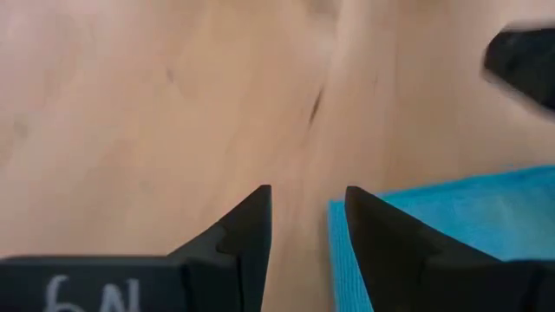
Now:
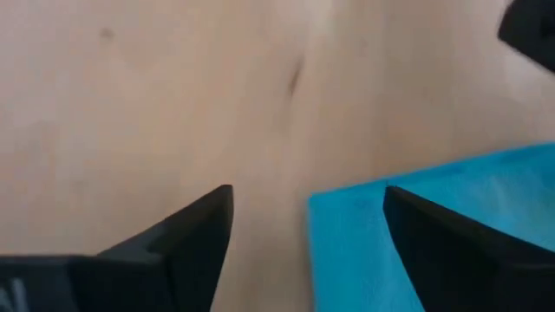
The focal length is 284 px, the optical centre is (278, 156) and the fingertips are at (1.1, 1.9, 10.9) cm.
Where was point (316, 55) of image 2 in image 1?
[333, 90]
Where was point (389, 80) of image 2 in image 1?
[399, 110]
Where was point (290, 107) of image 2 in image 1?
[311, 129]
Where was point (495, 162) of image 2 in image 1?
[501, 182]
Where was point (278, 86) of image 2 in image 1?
[302, 114]
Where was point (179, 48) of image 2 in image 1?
[226, 85]
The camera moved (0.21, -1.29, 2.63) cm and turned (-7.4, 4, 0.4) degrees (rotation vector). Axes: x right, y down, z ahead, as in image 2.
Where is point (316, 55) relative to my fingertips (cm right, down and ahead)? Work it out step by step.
In image 1: (333, 90)
Lens distortion: small
With the camera's turn undone = (333, 90) rotated by (7.4, -4, -0.4) degrees = (314, 51)
Shift in y = 51 - 55 = -4 px, too small to triangulate
Depth ~ 15.0 cm
Right of the camera = (x - centre x) * depth / focal length = (316 - 278) * 15.0 / 284 = 2.0 cm
Down from the camera = (y - centre y) * depth / focal length = (55 - 156) * 15.0 / 284 = -5.3 cm
From the fingertips = (right, down, depth) - fingertips = (2.0, -5.3, 15.0) - (1.1, 1.9, 10.9) = (0.9, -7.2, 4.1) cm
Is that point where the fingertips would close? no
